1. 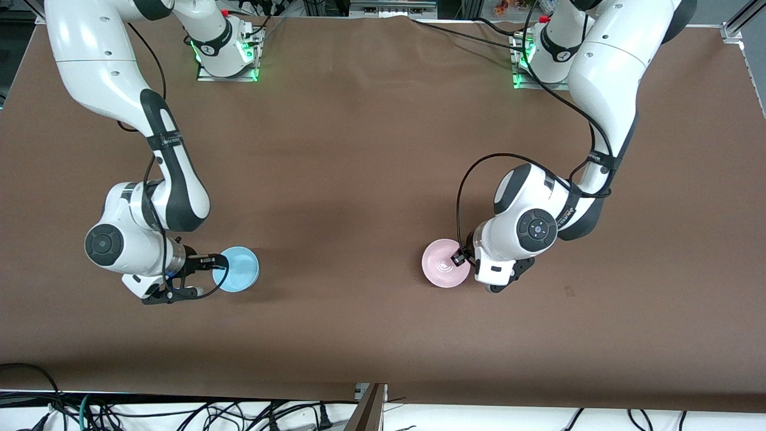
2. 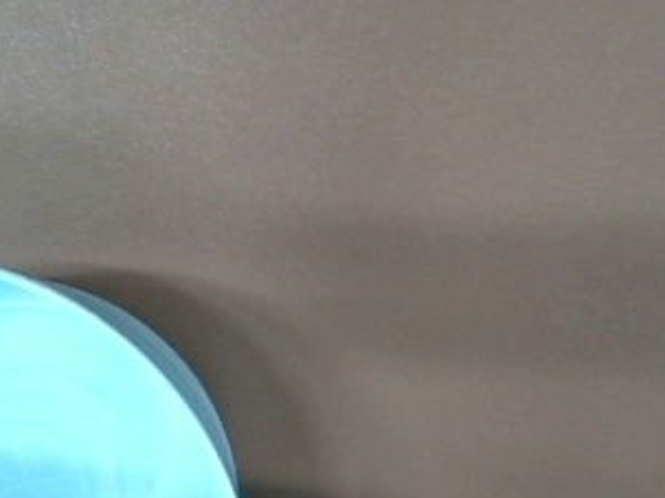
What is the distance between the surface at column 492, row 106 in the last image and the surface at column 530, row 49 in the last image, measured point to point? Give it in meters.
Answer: 0.014 metres
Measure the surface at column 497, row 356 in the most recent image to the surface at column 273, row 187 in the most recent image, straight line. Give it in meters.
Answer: 0.061 metres
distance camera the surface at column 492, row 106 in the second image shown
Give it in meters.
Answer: 0.180 metres
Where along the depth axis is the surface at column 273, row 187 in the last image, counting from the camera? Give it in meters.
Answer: 0.185 metres
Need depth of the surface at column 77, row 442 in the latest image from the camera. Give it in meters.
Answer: 0.189 metres
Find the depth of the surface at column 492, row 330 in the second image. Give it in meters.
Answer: 0.185 metres
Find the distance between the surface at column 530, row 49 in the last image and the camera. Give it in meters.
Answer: 0.179 metres
